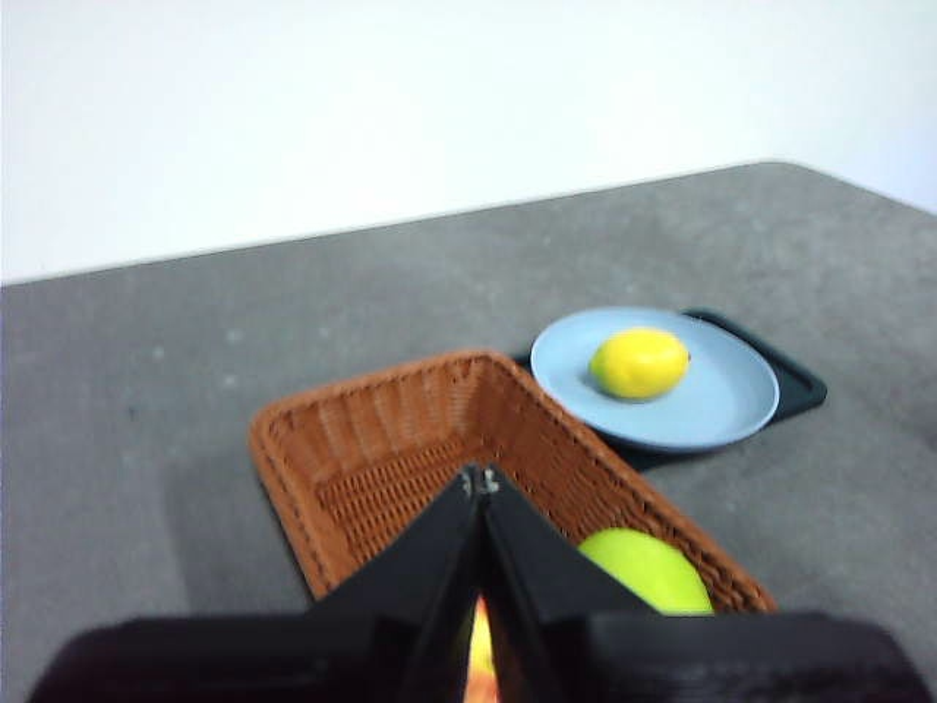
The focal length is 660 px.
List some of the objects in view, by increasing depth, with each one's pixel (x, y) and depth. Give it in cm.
1. green apple: [655, 570]; 31.6 cm
2. brown woven basket: [344, 466]; 46.6 cm
3. yellow lemon: [640, 363]; 52.4 cm
4. light blue plate: [728, 393]; 56.3 cm
5. black tray: [801, 390]; 57.6 cm

